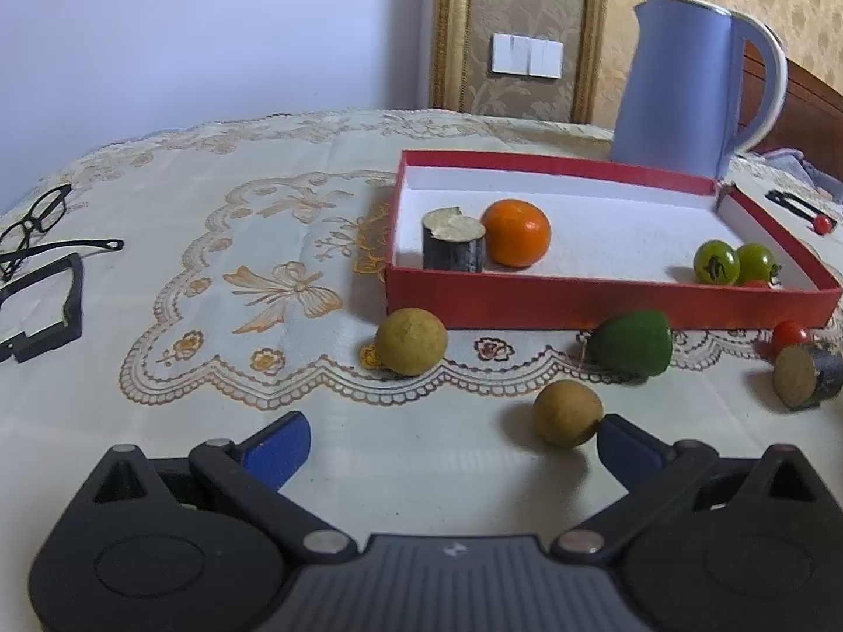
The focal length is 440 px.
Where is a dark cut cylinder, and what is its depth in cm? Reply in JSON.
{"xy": [453, 244], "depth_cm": 21.9}
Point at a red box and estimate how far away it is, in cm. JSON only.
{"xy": [583, 299], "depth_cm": 20.0}
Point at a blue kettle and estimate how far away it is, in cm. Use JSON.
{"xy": [686, 91], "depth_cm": 37.8}
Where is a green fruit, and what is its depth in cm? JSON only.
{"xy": [633, 341], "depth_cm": 18.0}
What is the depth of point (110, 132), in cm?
68.7
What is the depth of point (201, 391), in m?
0.16
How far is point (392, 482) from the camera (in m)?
0.14
